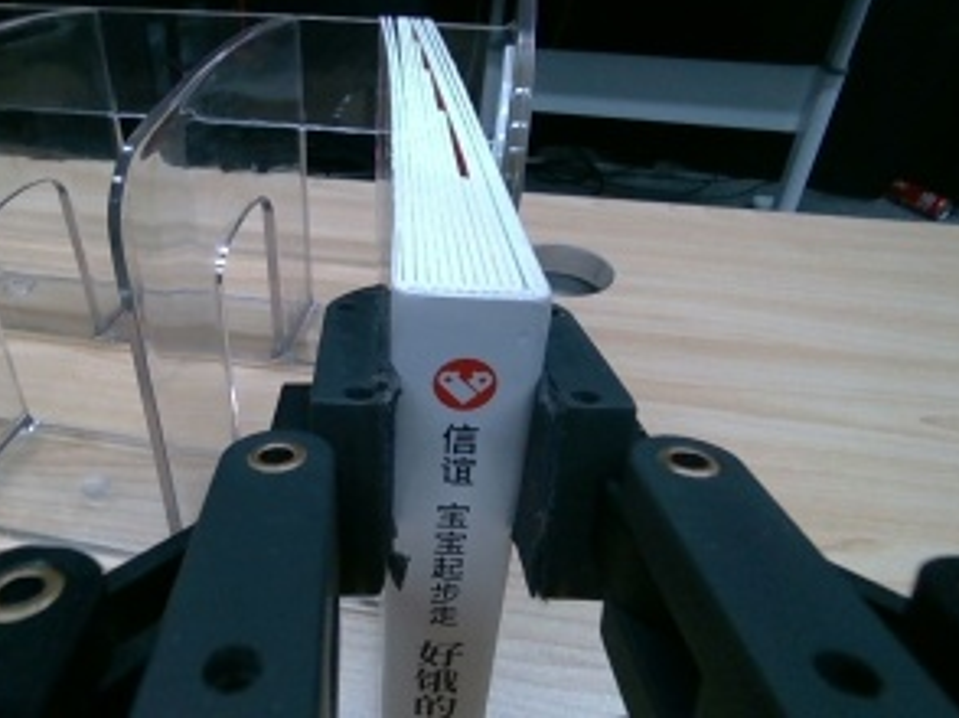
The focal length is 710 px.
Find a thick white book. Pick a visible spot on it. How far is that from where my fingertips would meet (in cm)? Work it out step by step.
Where the fingertips would meet: at (439, 367), depth ≈ 11.2 cm
Thick white book: at (477, 357), depth ≈ 7.8 cm
Forward = object depth − fingertip depth = 7.8 − 11.2 = -3.4 cm
Right of the fingertips ≈ 0.1 cm
Down from the fingertips ≈ -0.3 cm
Distance = √(forward² + right² + down²) = √((-3.4)² + 0.1² + (-0.3)²) = 3.4 cm
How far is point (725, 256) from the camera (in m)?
0.361
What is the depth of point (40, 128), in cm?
26.1
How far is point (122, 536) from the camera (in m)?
0.218
